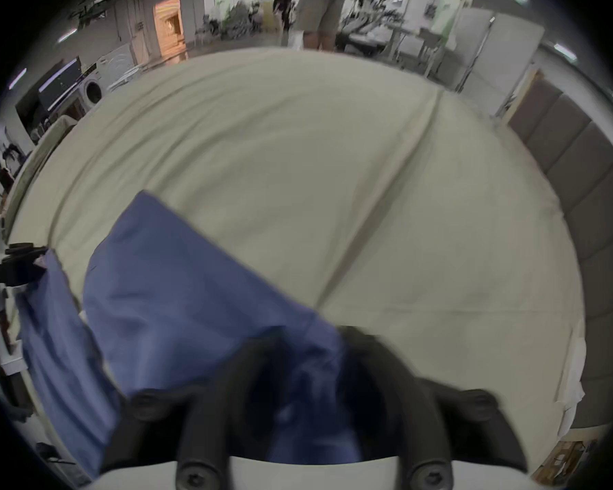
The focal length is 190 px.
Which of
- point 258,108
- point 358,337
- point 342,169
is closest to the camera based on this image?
point 358,337

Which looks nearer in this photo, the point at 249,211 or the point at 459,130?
the point at 249,211

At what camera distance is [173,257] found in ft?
0.350

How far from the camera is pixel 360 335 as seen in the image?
0.288 ft

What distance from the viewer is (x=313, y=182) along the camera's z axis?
0.464 ft

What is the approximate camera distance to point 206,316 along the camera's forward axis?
0.097m

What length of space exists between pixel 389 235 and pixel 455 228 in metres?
0.075

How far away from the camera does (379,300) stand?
111 mm

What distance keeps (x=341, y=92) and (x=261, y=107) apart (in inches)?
4.93

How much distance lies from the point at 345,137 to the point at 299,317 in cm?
16.7

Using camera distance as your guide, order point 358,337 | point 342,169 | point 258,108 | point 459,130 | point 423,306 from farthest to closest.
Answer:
point 459,130, point 258,108, point 342,169, point 423,306, point 358,337

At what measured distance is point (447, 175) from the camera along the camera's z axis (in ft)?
0.552

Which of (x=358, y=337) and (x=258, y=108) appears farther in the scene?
(x=258, y=108)

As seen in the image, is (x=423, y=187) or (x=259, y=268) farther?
(x=423, y=187)

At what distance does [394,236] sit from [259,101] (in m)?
0.220

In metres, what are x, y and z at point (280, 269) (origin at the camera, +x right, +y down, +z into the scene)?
(-0.015, 0.014, 0.112)

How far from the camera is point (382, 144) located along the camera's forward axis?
17.2cm

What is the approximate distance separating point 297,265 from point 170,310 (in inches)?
3.28

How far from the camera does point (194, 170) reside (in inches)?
5.51

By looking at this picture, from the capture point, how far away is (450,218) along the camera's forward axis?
0.143m

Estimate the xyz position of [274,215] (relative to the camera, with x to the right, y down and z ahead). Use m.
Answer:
(-0.021, -0.020, 0.127)

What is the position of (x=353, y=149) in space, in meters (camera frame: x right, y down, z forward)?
(0.043, -0.089, 0.164)

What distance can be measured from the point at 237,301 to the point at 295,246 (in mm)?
47
